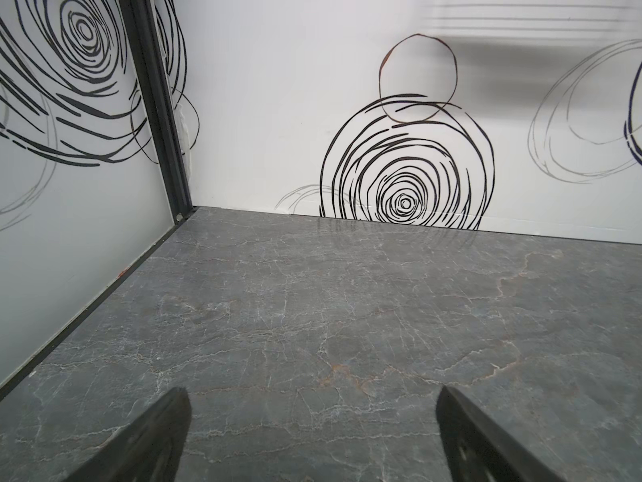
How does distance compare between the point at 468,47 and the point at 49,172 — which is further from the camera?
the point at 468,47

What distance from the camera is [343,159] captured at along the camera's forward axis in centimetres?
49.8

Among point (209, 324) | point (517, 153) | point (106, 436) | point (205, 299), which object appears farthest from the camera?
point (517, 153)

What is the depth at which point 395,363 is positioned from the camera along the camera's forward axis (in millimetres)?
253

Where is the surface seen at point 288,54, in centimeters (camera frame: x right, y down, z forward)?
(-5.3, -27.8, 43.4)

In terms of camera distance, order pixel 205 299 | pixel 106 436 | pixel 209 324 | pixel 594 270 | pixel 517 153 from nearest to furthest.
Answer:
pixel 106 436 < pixel 209 324 < pixel 205 299 < pixel 594 270 < pixel 517 153

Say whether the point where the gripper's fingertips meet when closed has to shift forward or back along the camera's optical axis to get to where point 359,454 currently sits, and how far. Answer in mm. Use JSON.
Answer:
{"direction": "forward", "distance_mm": 97}

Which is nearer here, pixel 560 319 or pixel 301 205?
pixel 560 319

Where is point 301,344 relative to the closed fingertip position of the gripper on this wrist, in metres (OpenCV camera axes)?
(-0.016, 0.043, 0.169)

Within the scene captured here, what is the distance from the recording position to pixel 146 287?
1.030 feet

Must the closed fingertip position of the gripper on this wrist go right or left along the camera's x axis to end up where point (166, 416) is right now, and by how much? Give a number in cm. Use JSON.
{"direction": "left", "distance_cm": 4.3}

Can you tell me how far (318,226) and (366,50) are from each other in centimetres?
26.6

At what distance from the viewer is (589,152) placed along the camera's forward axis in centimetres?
45.7

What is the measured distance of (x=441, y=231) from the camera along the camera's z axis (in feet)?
1.55

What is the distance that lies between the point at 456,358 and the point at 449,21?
1.405ft

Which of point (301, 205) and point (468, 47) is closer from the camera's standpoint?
point (468, 47)

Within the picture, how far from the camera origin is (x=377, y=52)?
16.64 inches

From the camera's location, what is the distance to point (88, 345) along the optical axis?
246 mm

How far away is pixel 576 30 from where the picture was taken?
39.2cm

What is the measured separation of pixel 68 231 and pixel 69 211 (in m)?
0.02

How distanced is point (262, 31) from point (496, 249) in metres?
0.49

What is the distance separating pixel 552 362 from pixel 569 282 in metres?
0.17

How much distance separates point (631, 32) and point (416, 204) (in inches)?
13.63

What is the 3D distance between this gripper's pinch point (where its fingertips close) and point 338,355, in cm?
17.2

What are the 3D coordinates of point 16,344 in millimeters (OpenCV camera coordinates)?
(-305, 97, 260)

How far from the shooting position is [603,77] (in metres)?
0.41

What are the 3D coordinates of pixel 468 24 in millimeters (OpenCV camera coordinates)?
(212, -292, 398)
